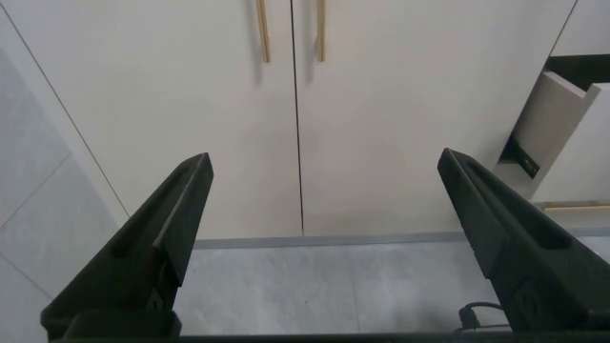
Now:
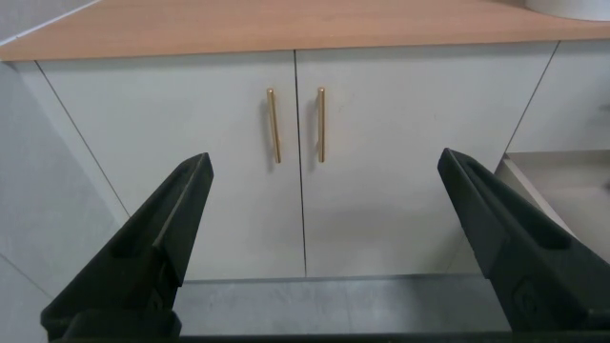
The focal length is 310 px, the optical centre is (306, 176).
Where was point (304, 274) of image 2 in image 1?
[301, 233]
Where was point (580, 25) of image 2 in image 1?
out of view
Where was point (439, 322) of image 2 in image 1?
[458, 290]
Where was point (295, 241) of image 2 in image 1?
[291, 186]
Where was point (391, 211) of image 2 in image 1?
[405, 144]
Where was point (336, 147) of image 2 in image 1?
[340, 46]
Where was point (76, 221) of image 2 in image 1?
[16, 139]
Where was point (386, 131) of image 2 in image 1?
[402, 23]
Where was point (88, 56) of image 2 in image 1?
out of view
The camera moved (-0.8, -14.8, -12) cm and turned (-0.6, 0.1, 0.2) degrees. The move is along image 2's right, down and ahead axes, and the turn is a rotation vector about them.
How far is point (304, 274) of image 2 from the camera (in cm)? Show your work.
Match in image 1: (301, 233)
Lens distortion: small
Without the rotation = (301, 233) rotated by (0.6, -0.1, -0.2) degrees = (301, 230)
Shift in y = 230 − 274 = -44 px
Pixels from centre = 230 − 176 = 54 px
Depth = (focal length × move down − pixels from centre × move ahead) ÷ shift = (310 × (-14.8) − 54 × (-12)) ÷ (-44) = (-4588 − (-648)) ÷ (-44) = -3940 ÷ (-44) = 89.5 cm
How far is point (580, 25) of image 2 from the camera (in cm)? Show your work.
Match in image 1: out of view, so can't triangulate
Depth ≈ 45.3 cm
